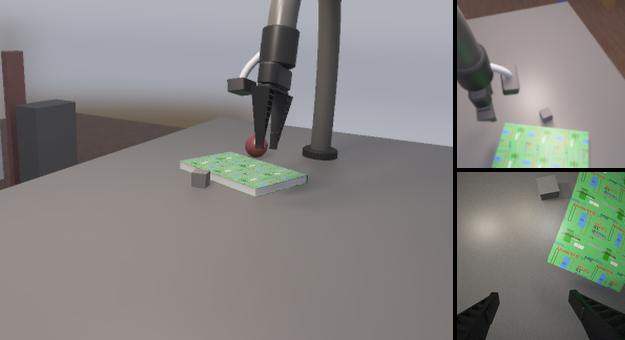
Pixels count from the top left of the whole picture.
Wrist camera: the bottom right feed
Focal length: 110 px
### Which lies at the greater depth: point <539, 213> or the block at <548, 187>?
Point <539, 213>.

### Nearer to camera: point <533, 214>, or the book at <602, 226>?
The book at <602, 226>.

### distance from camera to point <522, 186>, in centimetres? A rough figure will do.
Around 17 centimetres.

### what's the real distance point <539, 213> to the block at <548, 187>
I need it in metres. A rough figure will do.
Around 0.05 metres.

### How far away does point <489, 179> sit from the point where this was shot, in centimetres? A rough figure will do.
Around 17 centimetres.

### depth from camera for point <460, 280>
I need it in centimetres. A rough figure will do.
Around 23 centimetres.

